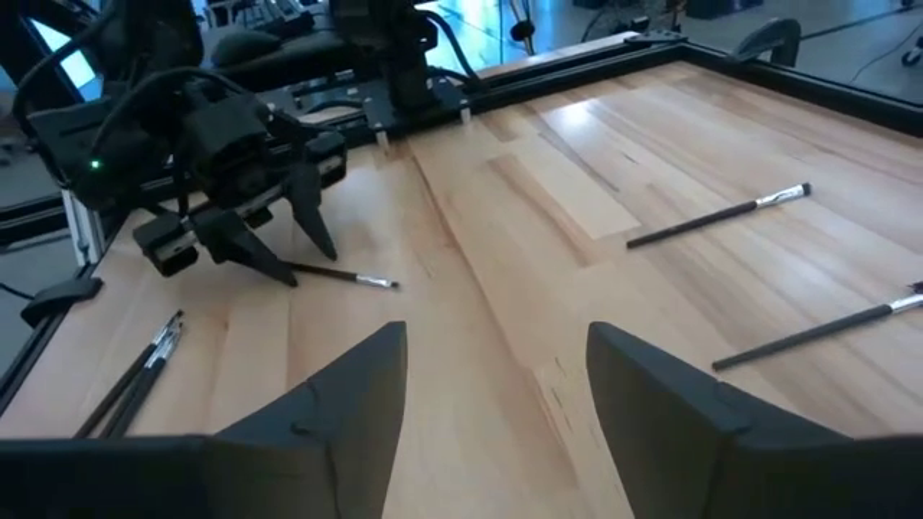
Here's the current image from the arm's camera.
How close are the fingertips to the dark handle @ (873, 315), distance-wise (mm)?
About 260 millimeters.
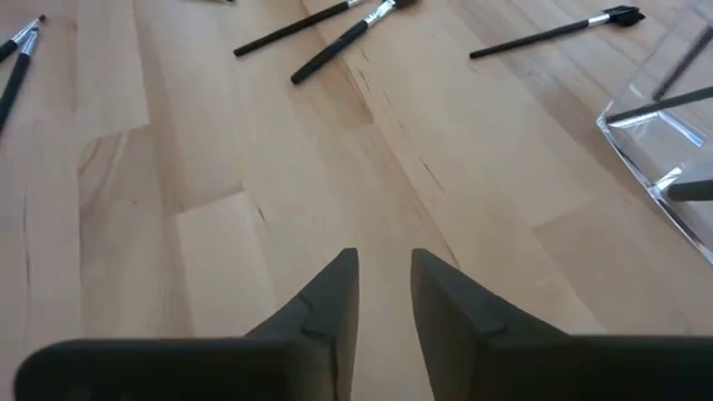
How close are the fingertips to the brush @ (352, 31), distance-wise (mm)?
About 230 millimeters.
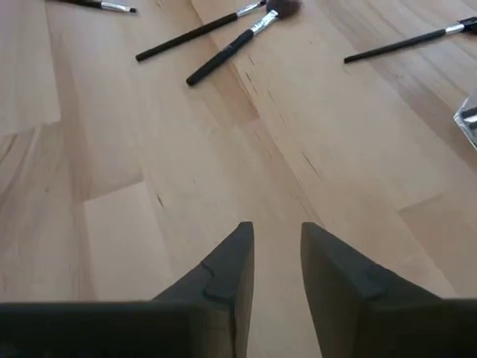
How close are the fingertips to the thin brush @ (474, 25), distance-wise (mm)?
About 316 millimeters.
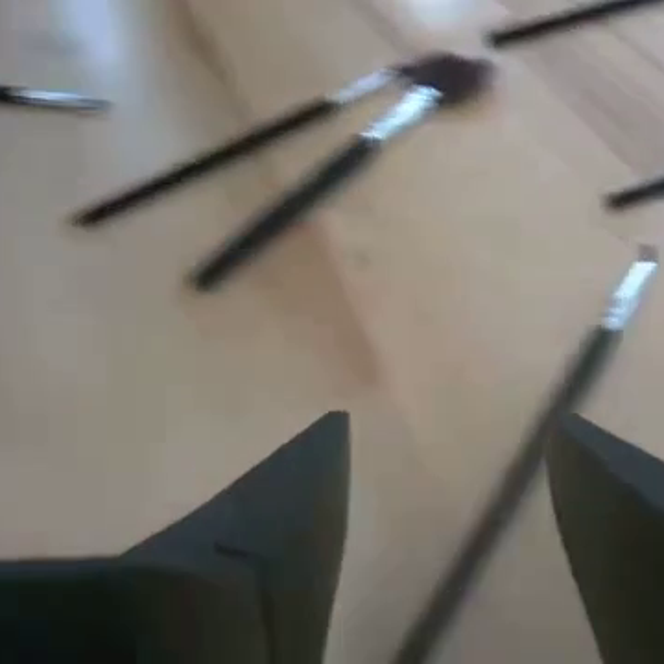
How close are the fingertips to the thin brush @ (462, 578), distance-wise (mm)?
About 37 millimeters.
